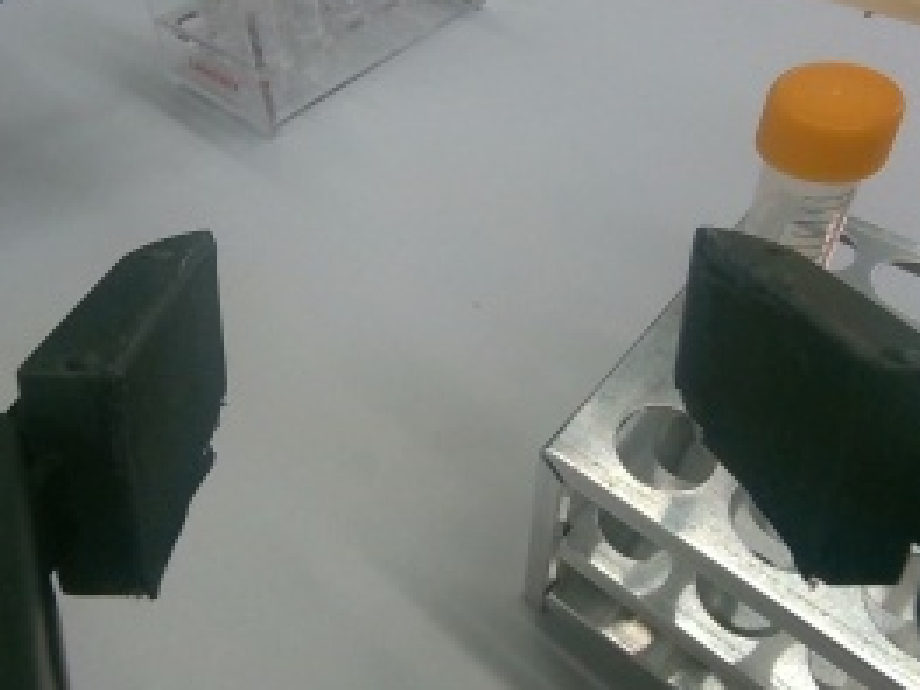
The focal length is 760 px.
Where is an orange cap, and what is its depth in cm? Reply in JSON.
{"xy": [834, 103], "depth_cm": 12.4}
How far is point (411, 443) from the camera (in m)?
0.23
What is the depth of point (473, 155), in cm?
32.5
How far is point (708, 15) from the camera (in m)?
0.39
